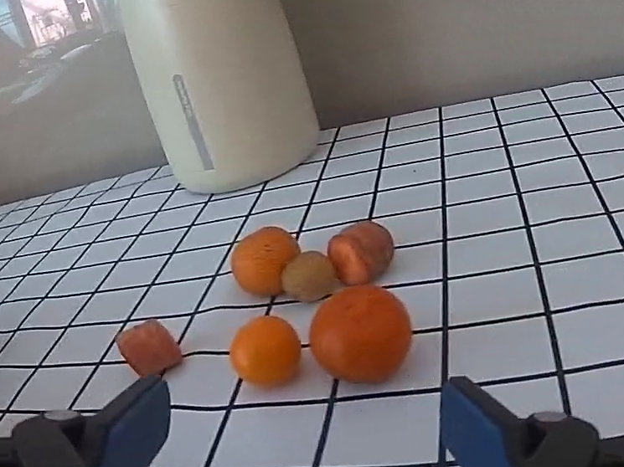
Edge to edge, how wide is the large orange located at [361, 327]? 4.1 centimeters
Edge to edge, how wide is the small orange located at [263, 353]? 3.0 centimeters
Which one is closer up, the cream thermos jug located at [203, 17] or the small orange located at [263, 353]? the small orange
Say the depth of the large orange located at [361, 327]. 24.1 centimeters
